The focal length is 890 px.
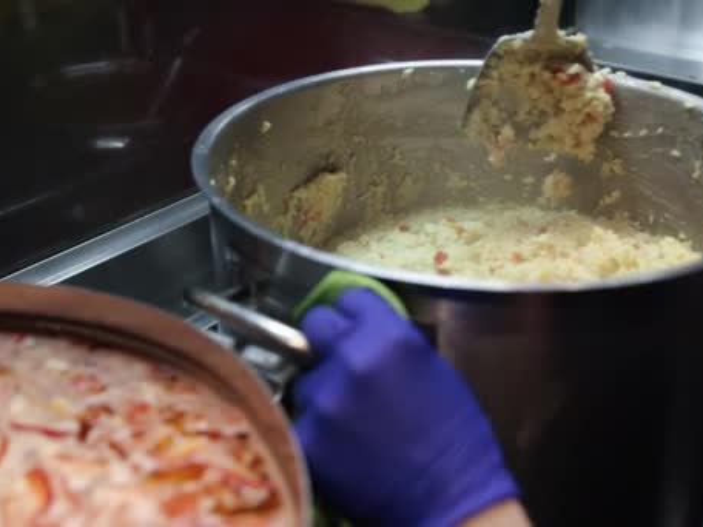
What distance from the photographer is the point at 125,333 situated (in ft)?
1.83

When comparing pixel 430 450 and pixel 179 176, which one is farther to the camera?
pixel 179 176

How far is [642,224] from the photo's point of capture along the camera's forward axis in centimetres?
111

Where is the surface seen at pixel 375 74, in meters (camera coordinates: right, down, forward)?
(0.03, -0.22, 1.05)

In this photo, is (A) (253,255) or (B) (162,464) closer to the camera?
(B) (162,464)

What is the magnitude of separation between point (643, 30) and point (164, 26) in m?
0.84

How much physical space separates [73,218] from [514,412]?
0.64 meters

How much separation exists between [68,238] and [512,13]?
0.85 meters

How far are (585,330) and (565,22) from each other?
3.52 ft

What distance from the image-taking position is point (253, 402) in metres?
0.50

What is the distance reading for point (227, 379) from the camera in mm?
517

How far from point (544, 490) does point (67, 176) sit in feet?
2.22

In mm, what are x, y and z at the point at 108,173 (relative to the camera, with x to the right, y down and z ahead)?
(-310, -115, 1120)

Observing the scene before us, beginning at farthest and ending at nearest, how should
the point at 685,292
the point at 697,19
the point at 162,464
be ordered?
the point at 697,19, the point at 685,292, the point at 162,464

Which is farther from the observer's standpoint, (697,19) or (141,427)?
(697,19)

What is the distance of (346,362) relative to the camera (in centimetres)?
57

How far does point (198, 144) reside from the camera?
82 centimetres

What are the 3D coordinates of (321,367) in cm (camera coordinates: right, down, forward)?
(-2, 7, 59)

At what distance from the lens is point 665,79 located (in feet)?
4.50

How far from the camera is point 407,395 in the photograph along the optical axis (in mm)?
567

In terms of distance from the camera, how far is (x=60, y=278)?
40.3 inches

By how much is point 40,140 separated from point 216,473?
66 centimetres

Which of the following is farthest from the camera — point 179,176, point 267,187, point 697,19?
point 697,19
